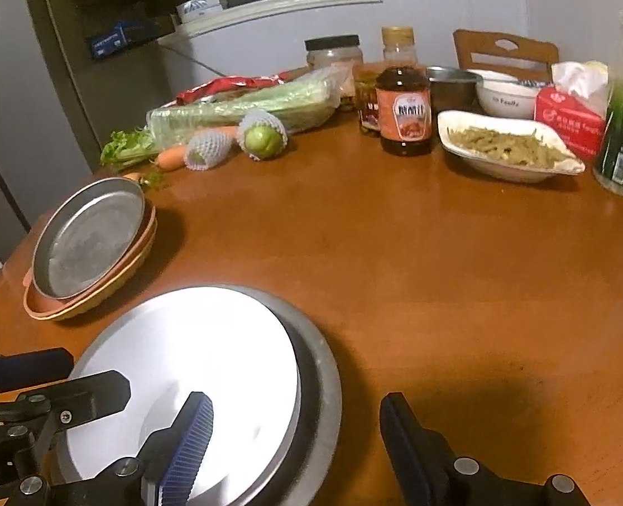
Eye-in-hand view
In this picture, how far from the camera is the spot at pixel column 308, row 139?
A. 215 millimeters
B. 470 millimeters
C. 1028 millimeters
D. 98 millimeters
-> B. 470 millimeters
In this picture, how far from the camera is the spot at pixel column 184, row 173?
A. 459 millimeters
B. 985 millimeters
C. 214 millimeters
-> A. 459 millimeters
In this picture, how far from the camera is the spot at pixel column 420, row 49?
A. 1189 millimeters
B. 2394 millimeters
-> A. 1189 millimeters
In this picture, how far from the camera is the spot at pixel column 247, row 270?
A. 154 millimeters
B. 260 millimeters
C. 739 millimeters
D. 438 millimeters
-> B. 260 millimeters
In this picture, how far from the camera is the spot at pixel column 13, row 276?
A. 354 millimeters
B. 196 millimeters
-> A. 354 millimeters
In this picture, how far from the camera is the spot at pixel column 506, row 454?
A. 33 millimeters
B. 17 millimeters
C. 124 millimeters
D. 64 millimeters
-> C. 124 millimeters
